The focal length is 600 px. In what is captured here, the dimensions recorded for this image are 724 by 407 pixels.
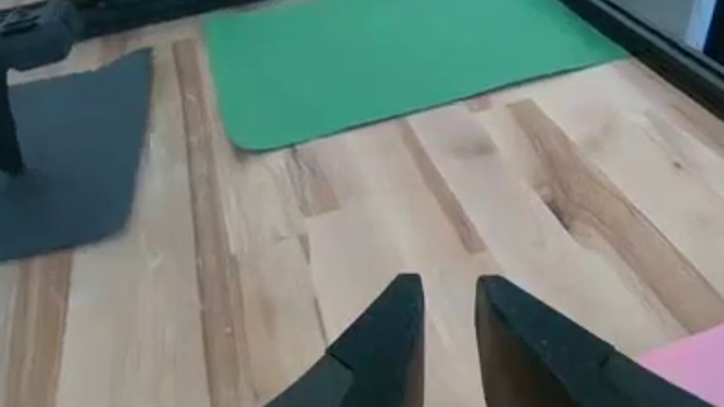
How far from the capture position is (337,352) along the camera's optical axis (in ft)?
0.24

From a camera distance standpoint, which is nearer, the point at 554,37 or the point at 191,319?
the point at 191,319

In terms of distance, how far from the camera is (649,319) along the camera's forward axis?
10.76 inches

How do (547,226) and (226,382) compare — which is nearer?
(226,382)

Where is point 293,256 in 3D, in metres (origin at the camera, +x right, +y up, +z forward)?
(-0.037, -0.029, 0.333)

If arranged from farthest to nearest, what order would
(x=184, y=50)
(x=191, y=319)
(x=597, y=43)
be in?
1. (x=184, y=50)
2. (x=597, y=43)
3. (x=191, y=319)

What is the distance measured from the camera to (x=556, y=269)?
30.2 centimetres

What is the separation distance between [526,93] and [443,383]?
24.1 centimetres

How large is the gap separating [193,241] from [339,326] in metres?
0.11

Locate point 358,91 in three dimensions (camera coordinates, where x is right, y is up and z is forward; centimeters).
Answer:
(-0.2, 8.4, 45.5)

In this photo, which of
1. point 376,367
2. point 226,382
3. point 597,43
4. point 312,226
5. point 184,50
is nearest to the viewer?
point 376,367

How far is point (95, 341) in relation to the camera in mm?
306

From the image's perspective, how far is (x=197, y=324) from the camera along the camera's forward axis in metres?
0.31

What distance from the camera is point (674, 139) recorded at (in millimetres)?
367

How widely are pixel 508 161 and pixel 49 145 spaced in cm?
32.9

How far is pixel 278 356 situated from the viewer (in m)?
0.29

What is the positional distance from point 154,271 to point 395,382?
0.30 m

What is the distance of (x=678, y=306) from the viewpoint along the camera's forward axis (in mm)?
276

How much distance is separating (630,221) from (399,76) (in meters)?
0.21

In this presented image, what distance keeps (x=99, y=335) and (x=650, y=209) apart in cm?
29.8

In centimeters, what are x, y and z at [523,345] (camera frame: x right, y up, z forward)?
(2.1, -1.9, 7.9)

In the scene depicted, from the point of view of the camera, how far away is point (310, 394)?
65mm

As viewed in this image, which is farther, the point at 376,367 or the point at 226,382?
the point at 226,382
